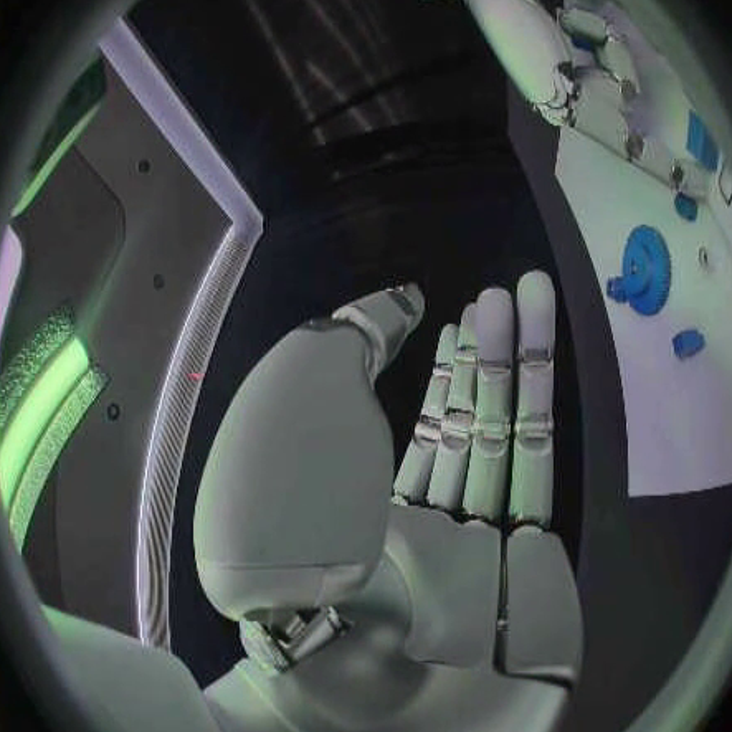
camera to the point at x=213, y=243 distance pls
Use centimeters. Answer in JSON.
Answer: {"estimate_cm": 138}
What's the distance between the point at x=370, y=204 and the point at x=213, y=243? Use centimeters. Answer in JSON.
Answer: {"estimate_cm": 121}
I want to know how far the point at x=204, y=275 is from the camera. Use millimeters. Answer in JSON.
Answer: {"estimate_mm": 1299}
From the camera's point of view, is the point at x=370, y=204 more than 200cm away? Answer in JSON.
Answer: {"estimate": false}
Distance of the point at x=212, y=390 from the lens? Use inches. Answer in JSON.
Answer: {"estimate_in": 44}
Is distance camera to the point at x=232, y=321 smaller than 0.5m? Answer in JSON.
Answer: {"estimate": false}
